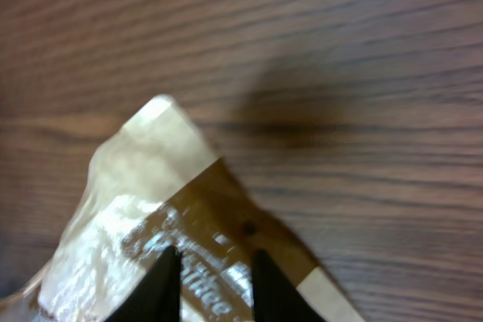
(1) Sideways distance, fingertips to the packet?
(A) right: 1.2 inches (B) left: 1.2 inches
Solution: B
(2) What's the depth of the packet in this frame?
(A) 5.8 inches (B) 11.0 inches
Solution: A
